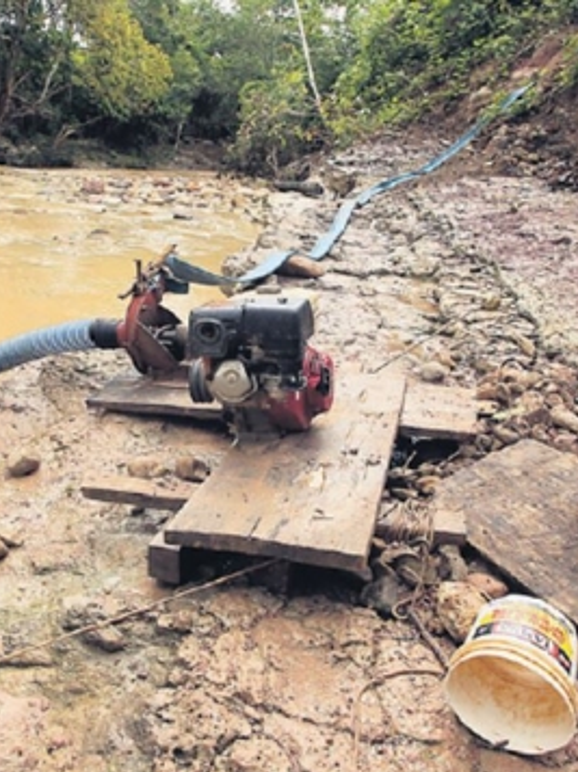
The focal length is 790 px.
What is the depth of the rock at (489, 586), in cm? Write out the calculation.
Endpoints: (472, 572), (501, 596)
Actual span ≈ 9.0 cm
Span in pixels = √((501 - 472)² + (596 - 572)²) = 38 px
Distance from the camera = focal length × actual span / span in pixels = 790 × 9.0 / 38 = 187.1 cm
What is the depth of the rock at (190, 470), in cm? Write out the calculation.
Endpoints: (173, 470), (210, 470)
Actual span ≈ 11.5 cm
Span in pixels = 210 - 173 = 37 px
Distance from the camera = focal length × actual span / span in pixels = 790 × 11.5 / 37 = 245.5 cm
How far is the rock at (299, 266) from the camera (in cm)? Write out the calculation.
Endpoints: (282, 264), (325, 270)
Actual span ≈ 28.1 cm
Span in pixels = √((325 - 282)² + (270 - 264)²) = 43 px
Distance from the camera = focal length × actual span / span in pixels = 790 × 28.1 / 43 = 516.3 cm
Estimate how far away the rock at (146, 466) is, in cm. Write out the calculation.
Endpoints: (126, 469), (166, 468)
Actual span ≈ 12.9 cm
Span in pixels = √((166 - 126)² + (469 - 468)²) = 40 px
Distance from the camera = focal length × actual span / span in pixels = 790 × 12.9 / 40 = 254.8 cm
